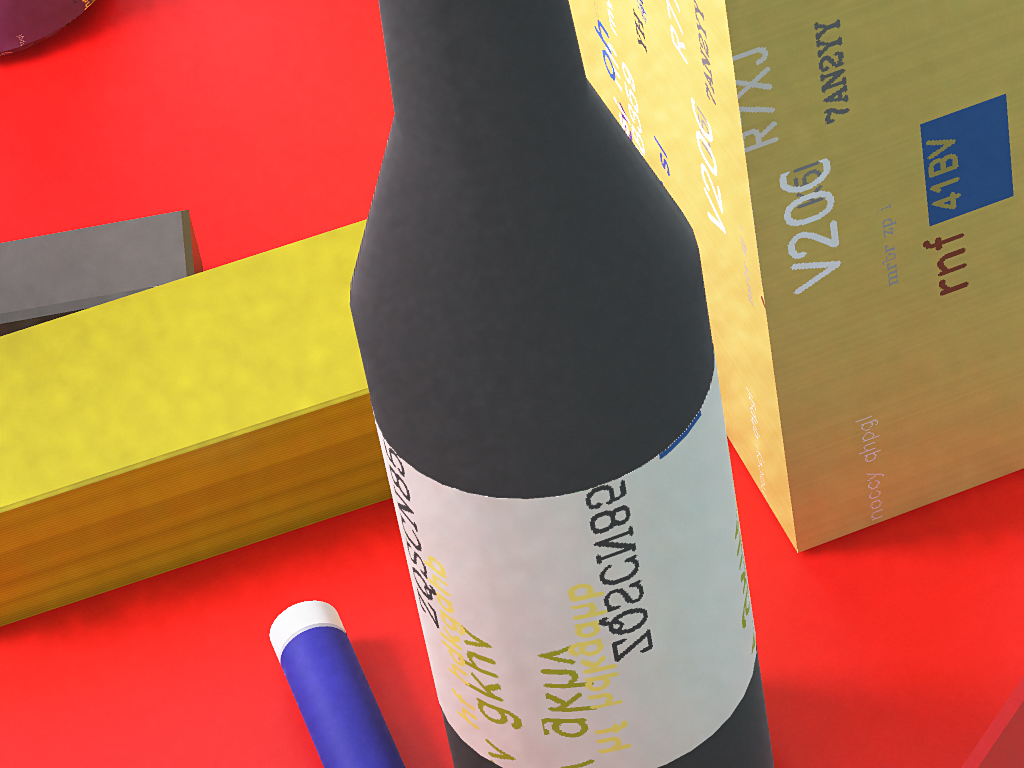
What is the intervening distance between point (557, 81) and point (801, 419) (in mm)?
169

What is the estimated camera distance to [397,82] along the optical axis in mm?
690

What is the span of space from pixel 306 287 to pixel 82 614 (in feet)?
0.268

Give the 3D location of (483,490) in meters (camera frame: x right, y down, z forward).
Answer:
(-0.005, 0.018, 0.727)

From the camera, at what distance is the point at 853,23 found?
77.7cm

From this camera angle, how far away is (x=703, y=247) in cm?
84.9

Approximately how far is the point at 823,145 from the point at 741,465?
10.9 centimetres

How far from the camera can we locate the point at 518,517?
72.9 cm

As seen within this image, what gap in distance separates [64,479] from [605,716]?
0.149 m

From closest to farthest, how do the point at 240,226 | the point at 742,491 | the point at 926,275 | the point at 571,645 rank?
the point at 571,645 < the point at 926,275 < the point at 742,491 < the point at 240,226

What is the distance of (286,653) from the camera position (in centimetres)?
84.9

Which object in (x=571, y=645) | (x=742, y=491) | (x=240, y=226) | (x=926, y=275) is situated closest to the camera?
(x=571, y=645)

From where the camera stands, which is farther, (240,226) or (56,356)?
(240,226)

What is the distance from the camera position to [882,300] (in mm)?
826

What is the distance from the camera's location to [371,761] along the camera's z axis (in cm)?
82.2

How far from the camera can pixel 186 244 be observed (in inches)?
36.49

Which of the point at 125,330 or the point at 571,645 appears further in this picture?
the point at 125,330

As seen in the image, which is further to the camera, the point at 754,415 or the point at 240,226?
the point at 240,226

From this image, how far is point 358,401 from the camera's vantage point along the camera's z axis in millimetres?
869

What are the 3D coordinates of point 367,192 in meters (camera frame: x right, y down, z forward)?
(-0.032, -0.043, 0.959)

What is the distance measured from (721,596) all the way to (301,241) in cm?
17.3

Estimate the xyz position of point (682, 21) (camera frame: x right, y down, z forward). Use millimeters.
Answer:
(32, -67, 799)
